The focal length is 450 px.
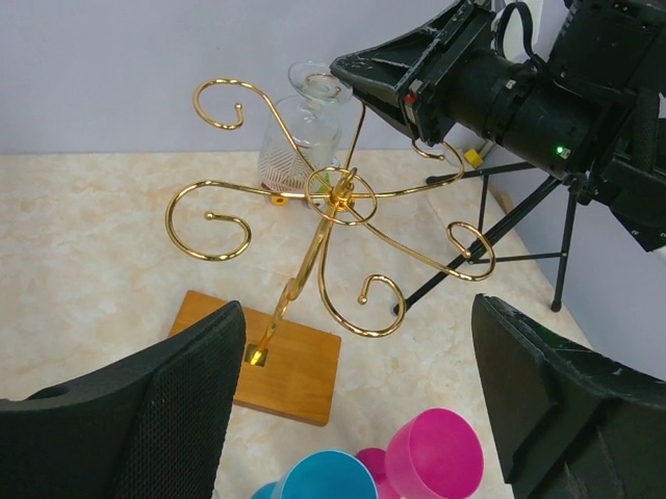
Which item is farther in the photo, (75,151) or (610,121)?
(75,151)

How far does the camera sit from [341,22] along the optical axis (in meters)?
0.651

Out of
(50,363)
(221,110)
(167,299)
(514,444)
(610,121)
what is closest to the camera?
(514,444)

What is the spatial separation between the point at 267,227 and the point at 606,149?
0.516 meters

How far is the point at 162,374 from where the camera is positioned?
88mm

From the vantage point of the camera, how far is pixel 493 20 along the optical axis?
1.060 feet

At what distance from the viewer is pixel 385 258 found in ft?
2.506

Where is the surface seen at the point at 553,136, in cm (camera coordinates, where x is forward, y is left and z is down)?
(29.0, -14.7, -7.5)

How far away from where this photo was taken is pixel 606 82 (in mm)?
260

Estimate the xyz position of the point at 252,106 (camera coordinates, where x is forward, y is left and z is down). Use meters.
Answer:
(0.721, 0.126, -0.227)

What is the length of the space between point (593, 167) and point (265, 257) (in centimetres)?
48.5

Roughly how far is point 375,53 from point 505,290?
1.946 feet

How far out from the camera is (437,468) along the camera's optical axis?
437 mm

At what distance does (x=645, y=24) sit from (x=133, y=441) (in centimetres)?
30.7

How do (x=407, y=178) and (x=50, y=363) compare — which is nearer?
(x=50, y=363)

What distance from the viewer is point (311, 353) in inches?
23.37

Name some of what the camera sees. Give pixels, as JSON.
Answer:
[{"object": "gold wire wine glass rack", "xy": [337, 192]}]

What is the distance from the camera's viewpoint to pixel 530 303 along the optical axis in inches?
32.55
